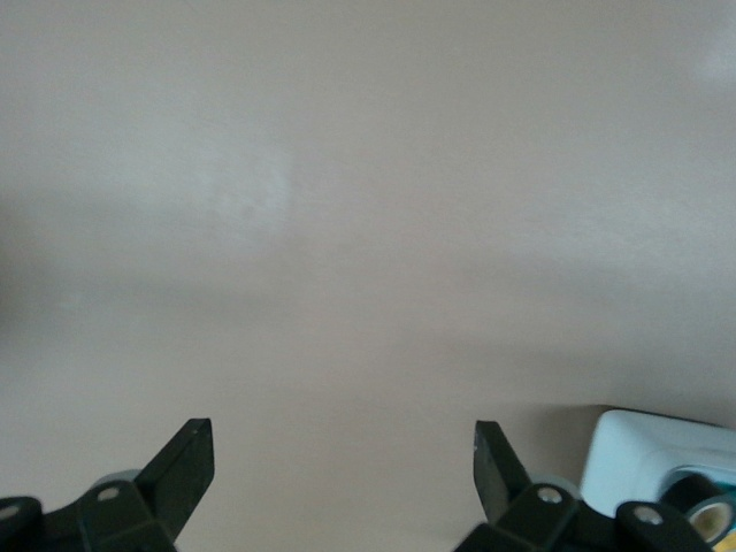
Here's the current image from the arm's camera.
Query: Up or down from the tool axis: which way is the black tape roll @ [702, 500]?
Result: Down.
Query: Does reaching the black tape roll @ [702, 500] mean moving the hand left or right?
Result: Right.
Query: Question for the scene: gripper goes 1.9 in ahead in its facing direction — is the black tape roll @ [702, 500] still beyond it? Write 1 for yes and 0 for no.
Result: 1
